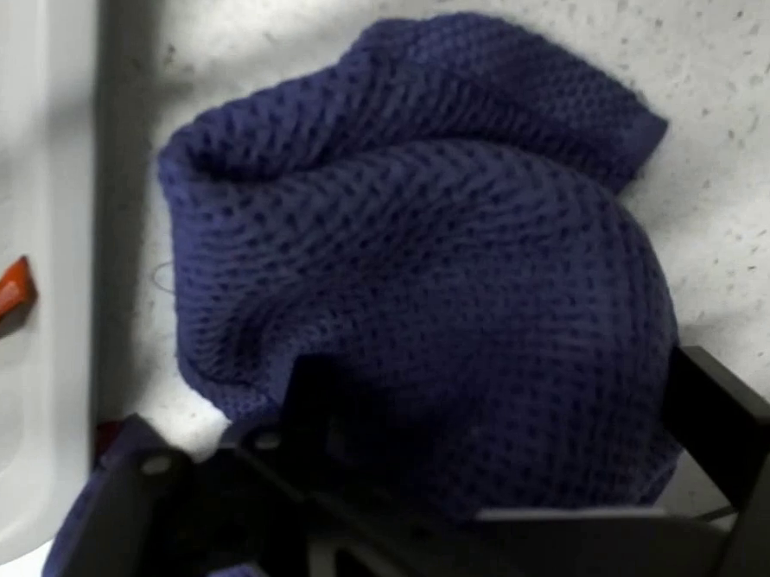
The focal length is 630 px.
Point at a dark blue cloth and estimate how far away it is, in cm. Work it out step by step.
Location: (409, 240)
Edges: (175, 290), (651, 250)
Size in the image = √((651 − 175)² + (290 − 250)²) = 478 px
Actual size ≈ 10.5 cm
Depth = focal length × actual size ÷ size in the image = 630 × 10.5 ÷ 478 = 13.8 cm
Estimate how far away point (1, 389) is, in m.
0.171
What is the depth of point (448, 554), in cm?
7.9
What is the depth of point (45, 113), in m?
0.118
